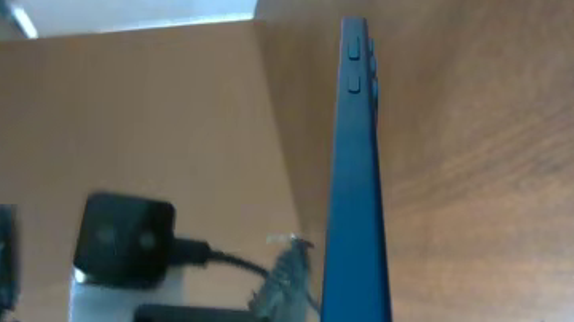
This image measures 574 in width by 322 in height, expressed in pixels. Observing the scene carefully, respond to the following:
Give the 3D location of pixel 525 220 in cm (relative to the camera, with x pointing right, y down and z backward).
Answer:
(15.7, 3.9, -32.1)

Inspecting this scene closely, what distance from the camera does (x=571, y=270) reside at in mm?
286

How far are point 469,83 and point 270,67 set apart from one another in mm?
601

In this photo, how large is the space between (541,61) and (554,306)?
0.154 metres

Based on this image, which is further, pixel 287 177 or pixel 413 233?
pixel 287 177

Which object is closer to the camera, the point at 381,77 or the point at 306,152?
the point at 381,77

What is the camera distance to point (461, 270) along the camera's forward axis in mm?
410

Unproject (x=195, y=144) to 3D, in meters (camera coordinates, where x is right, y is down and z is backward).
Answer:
(-0.154, -0.028, -0.932)

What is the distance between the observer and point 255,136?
0.948m

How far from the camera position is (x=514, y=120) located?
1.042ft

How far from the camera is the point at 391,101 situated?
489mm

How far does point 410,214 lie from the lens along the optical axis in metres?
0.485

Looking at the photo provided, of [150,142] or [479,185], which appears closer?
[479,185]

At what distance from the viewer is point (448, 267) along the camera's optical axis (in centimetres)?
43.1

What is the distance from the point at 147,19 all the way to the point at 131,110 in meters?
0.160

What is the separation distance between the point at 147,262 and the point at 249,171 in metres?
0.671

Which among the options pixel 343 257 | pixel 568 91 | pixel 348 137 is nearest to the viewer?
pixel 343 257

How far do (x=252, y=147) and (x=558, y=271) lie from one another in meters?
0.691

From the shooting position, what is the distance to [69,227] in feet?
2.886

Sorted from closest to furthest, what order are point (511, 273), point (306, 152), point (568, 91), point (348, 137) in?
1. point (348, 137)
2. point (568, 91)
3. point (511, 273)
4. point (306, 152)

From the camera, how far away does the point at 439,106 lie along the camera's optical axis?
0.406 meters

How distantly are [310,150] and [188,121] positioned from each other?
0.867ft

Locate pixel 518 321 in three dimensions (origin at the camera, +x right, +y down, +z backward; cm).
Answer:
(16.4, 11.4, -34.3)
